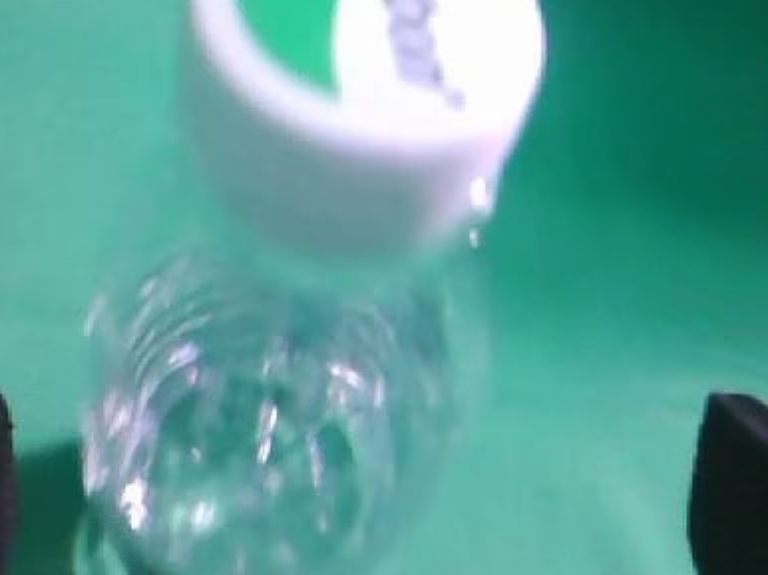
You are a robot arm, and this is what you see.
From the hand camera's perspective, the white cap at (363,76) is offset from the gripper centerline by 6 centimetres up.
